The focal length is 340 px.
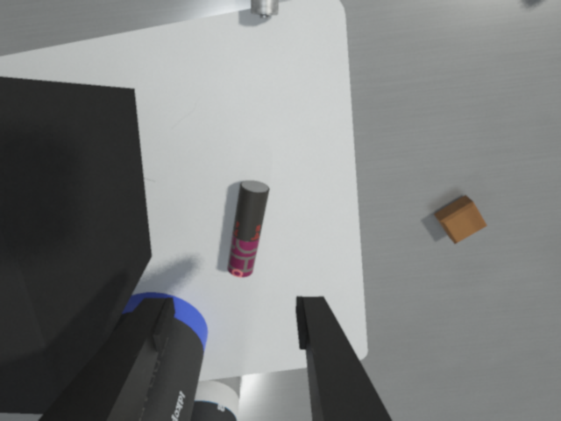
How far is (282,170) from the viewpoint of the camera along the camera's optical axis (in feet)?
0.544

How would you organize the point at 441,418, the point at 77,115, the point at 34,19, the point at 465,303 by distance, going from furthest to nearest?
1. the point at 441,418
2. the point at 465,303
3. the point at 34,19
4. the point at 77,115

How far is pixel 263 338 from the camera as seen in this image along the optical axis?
21.9 cm

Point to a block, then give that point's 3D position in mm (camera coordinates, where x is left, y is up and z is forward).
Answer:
(460,219), at (-90, -5, 172)

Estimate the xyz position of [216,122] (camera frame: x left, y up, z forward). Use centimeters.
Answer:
(2.9, 4.0, 15.4)

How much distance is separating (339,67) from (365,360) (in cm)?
19.0

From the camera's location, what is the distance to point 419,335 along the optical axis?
22.4cm

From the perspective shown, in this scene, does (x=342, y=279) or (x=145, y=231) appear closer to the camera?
(x=145, y=231)

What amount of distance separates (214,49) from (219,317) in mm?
150

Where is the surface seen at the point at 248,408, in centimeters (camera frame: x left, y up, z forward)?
(2.4, -14.9, 25.7)

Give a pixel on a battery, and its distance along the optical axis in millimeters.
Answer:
(247, 227), 164 millimeters

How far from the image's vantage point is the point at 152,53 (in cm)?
14.1

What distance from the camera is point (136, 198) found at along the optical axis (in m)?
0.157

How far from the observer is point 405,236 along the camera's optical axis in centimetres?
18.8

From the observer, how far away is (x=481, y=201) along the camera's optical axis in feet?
0.585

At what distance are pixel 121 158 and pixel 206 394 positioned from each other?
0.174 m

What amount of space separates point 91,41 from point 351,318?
0.644 ft

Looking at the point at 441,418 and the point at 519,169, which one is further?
the point at 441,418

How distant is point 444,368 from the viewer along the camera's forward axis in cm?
24.0
